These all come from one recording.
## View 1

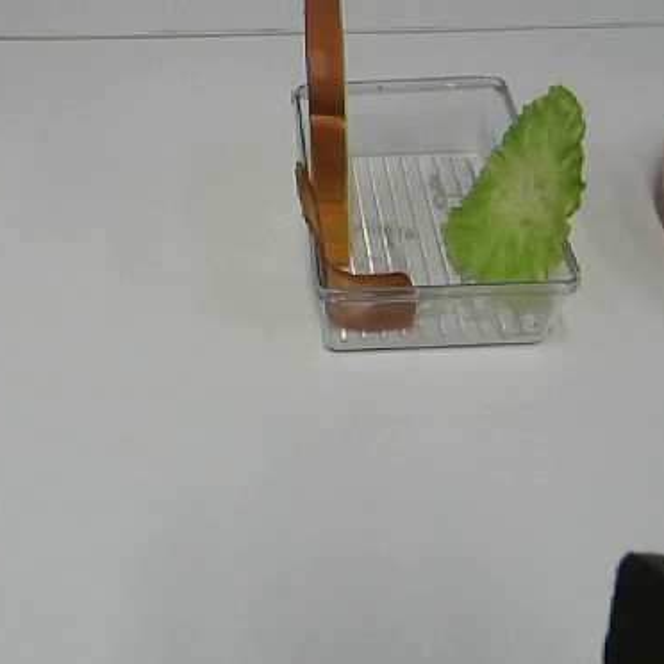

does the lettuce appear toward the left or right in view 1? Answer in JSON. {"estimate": "right"}
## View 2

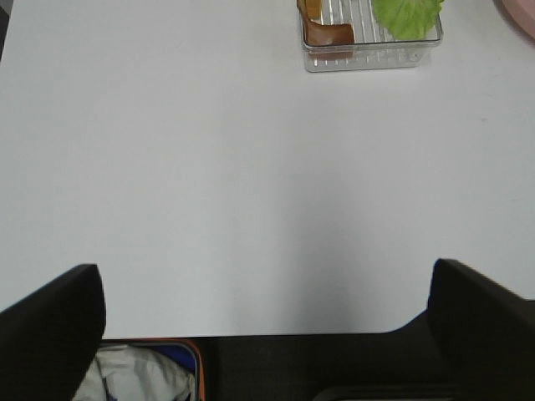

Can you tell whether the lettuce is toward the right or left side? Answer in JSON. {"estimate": "right"}
